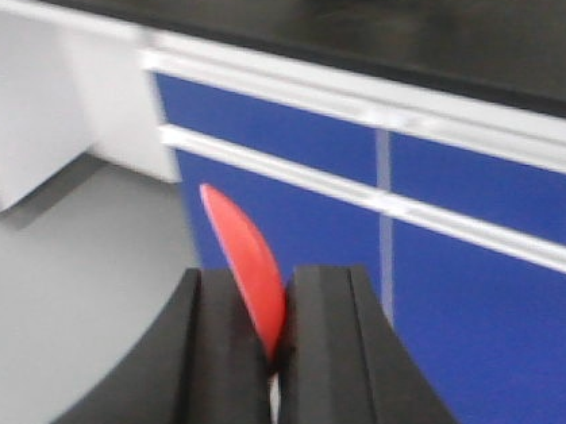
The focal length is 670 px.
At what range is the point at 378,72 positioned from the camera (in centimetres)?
73.9

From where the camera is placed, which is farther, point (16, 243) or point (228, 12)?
point (16, 243)

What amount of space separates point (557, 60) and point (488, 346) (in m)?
0.433

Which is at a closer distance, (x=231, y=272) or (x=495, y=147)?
(x=231, y=272)

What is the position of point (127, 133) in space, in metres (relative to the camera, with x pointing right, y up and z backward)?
(-0.426, 0.217, -1.809)

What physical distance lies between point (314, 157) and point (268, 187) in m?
0.119

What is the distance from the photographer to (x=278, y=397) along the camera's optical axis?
0.297 feet

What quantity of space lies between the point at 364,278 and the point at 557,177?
2.210 ft

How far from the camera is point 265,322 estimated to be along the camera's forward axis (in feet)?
0.341

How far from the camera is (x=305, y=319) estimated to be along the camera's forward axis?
102 millimetres

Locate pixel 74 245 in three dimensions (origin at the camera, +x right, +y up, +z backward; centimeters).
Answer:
(-51.7, -8.1, -167.0)

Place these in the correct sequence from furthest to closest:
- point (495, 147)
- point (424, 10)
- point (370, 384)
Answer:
1. point (424, 10)
2. point (495, 147)
3. point (370, 384)

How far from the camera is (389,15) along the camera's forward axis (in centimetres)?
81.0

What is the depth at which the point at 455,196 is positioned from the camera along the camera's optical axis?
0.819 m

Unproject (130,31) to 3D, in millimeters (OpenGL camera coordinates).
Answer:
(-217, 256, -925)

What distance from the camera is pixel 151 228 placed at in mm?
1687

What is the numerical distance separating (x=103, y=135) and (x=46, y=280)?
48.2cm

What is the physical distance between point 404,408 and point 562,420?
3.285 feet

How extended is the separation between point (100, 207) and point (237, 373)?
1.746m

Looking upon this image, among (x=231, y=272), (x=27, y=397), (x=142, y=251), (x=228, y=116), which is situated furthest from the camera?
(x=142, y=251)

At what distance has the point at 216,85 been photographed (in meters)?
0.925

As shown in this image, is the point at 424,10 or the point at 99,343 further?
the point at 99,343

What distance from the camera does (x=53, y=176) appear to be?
6.186 ft
